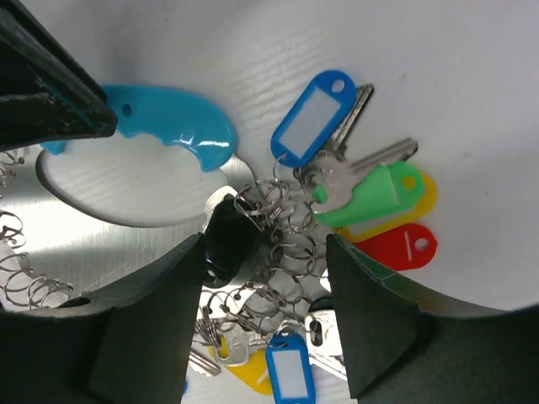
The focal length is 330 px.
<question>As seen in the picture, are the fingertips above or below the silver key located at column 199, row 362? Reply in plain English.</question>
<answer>In the picture, the fingertips are above the silver key located at column 199, row 362.</answer>
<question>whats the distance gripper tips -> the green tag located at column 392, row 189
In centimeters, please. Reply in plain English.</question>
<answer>From the fingertips, the distance to the green tag located at column 392, row 189 comes to 6.0 cm.</answer>
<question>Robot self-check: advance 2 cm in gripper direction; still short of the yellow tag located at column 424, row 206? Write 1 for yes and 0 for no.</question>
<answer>0</answer>
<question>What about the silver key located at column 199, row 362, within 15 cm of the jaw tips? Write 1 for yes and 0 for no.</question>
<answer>1</answer>
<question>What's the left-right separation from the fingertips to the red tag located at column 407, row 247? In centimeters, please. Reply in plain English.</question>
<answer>I need to move sideways to line up with the red tag located at column 407, row 247, and the move is 6.5 cm to the right.</answer>
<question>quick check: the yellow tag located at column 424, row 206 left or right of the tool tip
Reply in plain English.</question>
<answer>With the gripper as reference, the yellow tag located at column 424, row 206 sits to the right.</answer>
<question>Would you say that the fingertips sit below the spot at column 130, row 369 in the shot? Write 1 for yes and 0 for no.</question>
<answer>0.</answer>
